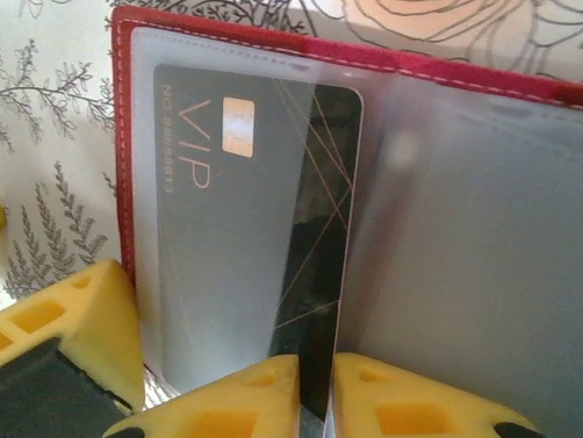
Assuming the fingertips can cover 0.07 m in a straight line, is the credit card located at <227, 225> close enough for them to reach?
yes
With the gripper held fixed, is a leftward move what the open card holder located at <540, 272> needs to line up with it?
yes
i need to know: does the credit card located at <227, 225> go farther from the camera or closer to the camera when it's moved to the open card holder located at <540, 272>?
closer
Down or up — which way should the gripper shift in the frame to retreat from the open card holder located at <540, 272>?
down
